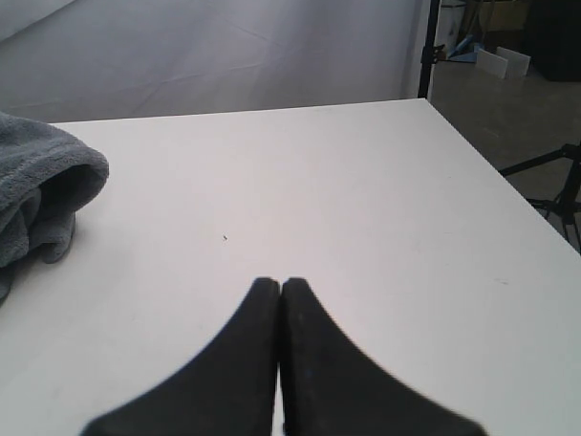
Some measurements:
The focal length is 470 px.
<question>Is the towel at pixel [33, 175] less than 680 millimetres away from the gripper tips or not? (yes/no)</question>
<answer>yes</answer>
